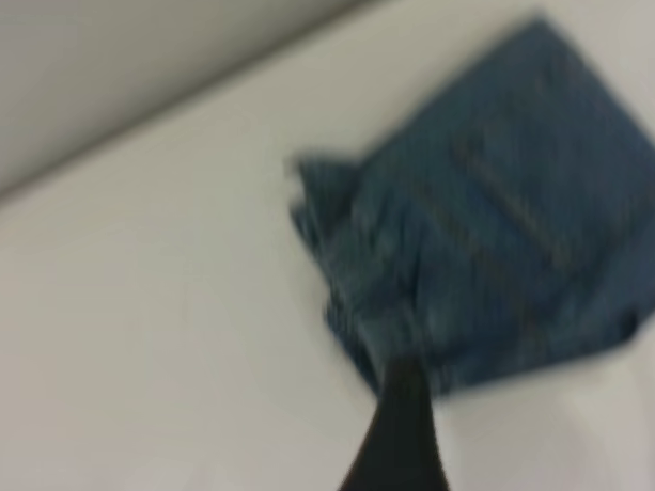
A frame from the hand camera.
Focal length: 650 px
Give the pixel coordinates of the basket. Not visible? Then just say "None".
None

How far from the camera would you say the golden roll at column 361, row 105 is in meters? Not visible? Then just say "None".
None

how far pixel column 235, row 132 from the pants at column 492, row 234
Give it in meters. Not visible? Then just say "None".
0.226 m

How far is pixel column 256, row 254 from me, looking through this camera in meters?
0.515 m

